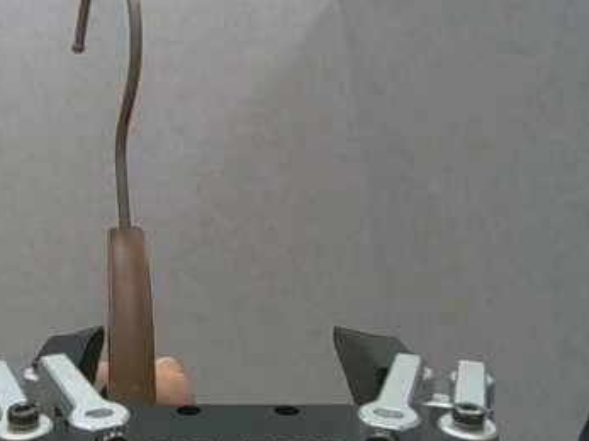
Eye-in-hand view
The spot at pixel column 382, row 158 is at a depth of 1.7 m.
The camera's distance to the spot at pixel column 148, row 104 comes out to 1.6 m.
Seen from the camera, the spot at pixel column 214, row 365 lies at a depth of 1.6 m.
Between the spot at pixel column 313, row 190 and the spot at pixel column 489, row 241, the more distant from the lens is the spot at pixel column 313, row 190.
As the crow flies, the spot at pixel column 442, row 92 to the spot at pixel column 489, row 241 is 0.3 m.
